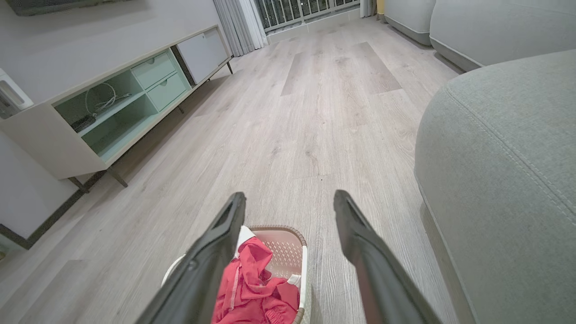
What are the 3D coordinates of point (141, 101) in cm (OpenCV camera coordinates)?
(-96.1, -40.8, 147.6)

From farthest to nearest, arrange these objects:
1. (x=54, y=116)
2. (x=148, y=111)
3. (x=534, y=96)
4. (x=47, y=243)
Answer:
(x=148, y=111), (x=47, y=243), (x=54, y=116), (x=534, y=96)

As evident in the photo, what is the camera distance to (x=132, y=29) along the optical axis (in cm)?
184.7

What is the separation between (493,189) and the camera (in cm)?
26.5

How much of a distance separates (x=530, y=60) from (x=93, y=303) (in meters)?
1.264

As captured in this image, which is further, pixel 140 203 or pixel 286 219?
pixel 140 203

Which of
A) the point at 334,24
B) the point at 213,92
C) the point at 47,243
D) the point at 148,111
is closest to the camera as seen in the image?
the point at 47,243

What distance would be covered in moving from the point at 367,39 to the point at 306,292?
2.526m

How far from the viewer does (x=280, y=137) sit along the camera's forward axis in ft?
3.894

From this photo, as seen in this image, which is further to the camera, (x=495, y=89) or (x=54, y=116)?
(x=54, y=116)

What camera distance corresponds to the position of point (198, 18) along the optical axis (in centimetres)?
287.8

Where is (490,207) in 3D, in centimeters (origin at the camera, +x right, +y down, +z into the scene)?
(24.7, 5.4, 26.7)

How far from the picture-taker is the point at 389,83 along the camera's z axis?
132.5 cm

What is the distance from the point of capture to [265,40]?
3797 millimetres

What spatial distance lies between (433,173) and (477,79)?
177 mm

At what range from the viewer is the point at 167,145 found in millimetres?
1564

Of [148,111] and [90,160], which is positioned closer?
[90,160]

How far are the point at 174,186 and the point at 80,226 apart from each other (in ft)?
1.679

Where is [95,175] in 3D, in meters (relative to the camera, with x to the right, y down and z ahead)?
(-1.271, 0.086, 1.462)

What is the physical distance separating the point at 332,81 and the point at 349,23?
7.923 ft

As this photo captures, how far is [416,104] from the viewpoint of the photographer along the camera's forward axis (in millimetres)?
1058

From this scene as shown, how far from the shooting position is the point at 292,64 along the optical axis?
235.1 centimetres

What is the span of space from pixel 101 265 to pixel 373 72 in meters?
1.776
